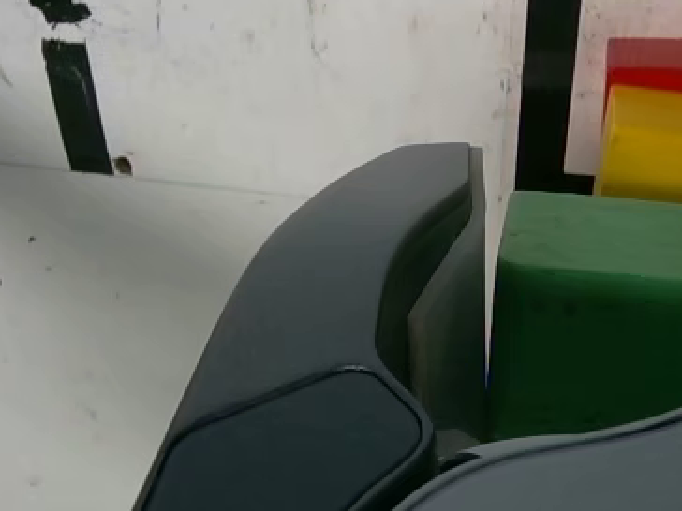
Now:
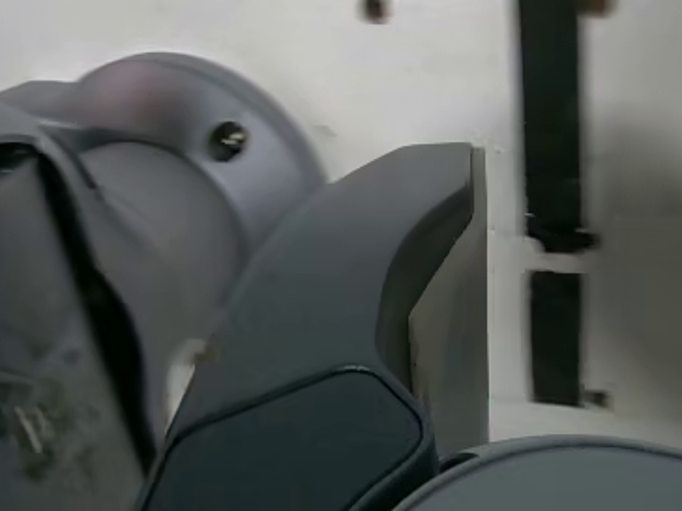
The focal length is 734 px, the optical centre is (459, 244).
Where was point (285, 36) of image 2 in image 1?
out of view
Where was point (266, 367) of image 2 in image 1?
on the gripper
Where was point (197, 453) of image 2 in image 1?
on the gripper
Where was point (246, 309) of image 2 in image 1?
on the gripper
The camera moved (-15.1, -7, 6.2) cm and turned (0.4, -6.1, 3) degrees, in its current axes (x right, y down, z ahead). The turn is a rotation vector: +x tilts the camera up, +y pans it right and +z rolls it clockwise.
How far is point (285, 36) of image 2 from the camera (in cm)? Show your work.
In image 1: out of view, so can't triangulate
Estimated depth ≈ 22.3 cm
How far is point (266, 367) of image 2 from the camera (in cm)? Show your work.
In image 1: it moves with the camera, so can't triangulate
Estimated depth ≈ 7.7 cm
